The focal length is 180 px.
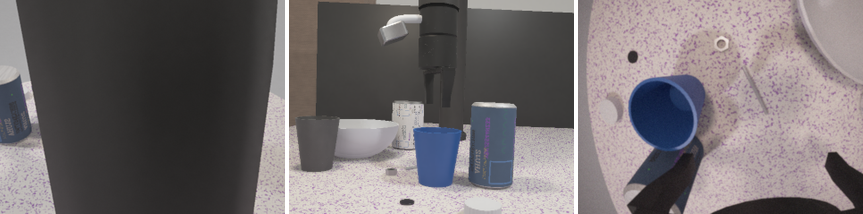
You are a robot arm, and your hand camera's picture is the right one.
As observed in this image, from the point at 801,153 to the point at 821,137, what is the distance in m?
0.04

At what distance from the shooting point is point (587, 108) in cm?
103.0

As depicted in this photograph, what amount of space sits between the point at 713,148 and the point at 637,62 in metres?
0.16

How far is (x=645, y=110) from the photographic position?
0.18 metres

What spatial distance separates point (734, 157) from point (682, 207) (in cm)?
12.1

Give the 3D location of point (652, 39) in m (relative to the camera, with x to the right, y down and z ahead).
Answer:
(-0.091, -0.089, 0.213)

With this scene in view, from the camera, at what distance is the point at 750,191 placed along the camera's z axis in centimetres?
27.3

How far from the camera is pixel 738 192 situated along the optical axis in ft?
0.91

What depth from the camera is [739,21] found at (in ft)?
0.63

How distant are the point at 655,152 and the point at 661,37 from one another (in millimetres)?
140

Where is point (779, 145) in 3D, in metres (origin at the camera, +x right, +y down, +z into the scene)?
(0.083, 0.055, 0.237)

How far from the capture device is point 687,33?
0.20 metres

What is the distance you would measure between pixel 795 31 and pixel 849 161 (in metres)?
0.23

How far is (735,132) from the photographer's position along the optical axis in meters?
0.24

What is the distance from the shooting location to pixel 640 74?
0.761 feet

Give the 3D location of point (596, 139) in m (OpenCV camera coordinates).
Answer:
(-0.247, 0.058, 0.289)

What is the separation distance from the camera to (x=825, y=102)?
207mm
